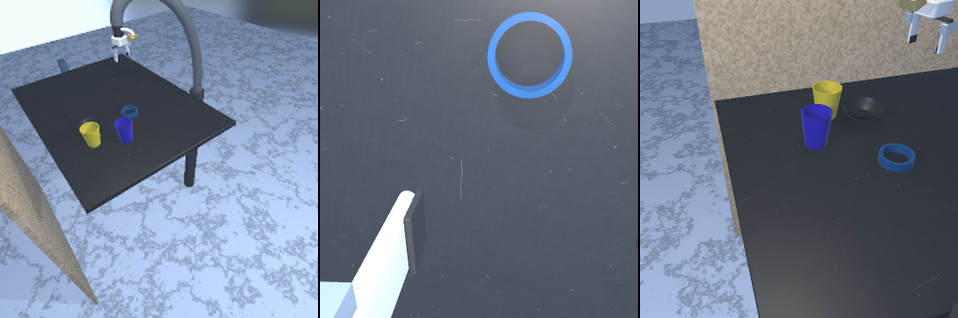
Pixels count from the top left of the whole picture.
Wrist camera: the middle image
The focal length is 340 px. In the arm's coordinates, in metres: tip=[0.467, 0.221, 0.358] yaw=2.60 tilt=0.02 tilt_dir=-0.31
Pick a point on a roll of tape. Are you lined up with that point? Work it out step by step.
Roll of tape: pixel (544, 85)
Where the gripper would land: (518, 58)
Error right in the picture ≈ 0.030 m
Error up in the picture ≈ -0.027 m
Picture right, in the arm's axes = (cos(yaw), sin(yaw)) = (cos(2.60), sin(2.60)) = (-0.857, 0.516)
Picture up, in the arm's axes = (-sin(yaw), cos(yaw)) = (-0.516, -0.857)
Move = error right × picture right + error up × picture up = 0.030 × (-0.857, 0.516) + (-0.027) × (-0.516, -0.857) = (-0.012, 0.039) m
New position = tip + move = (0.467, 0.221) + (-0.012, 0.039) = (0.455, 0.260) m
Distance to move = √((-0.012)² + 0.039²) = 0.041 m
Lined up (within 0.02 m)? 0.041 ≥ 0.02, so no
